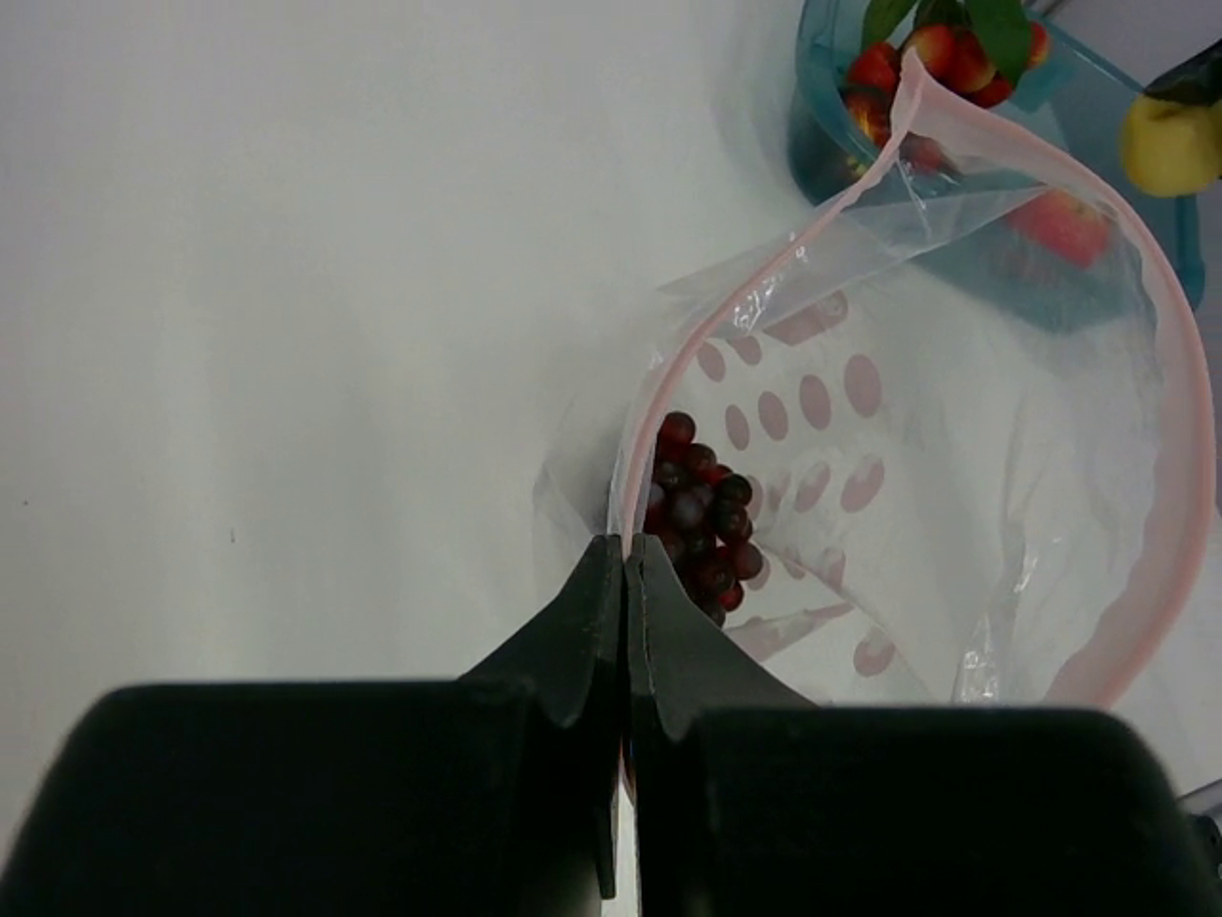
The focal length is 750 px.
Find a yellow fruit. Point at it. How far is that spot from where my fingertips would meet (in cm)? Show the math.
Where the fingertips would meet: at (625, 556), depth ≈ 14.9 cm
Yellow fruit: at (1169, 142), depth ≈ 47.8 cm
Forward = object depth - fingertip depth = 47.8 - 14.9 = 32.9 cm
Right of the fingertips ≈ 35.5 cm
Down from the fingertips ≈ -22.5 cm
Distance = √(forward² + right² + down²) = √(32.9² + 35.5² + (-22.5)²) = 53.4 cm
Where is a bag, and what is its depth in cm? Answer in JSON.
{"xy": [951, 488], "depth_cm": 52.6}
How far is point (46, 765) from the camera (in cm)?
30.5
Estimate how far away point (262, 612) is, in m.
0.351
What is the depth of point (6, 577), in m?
0.319
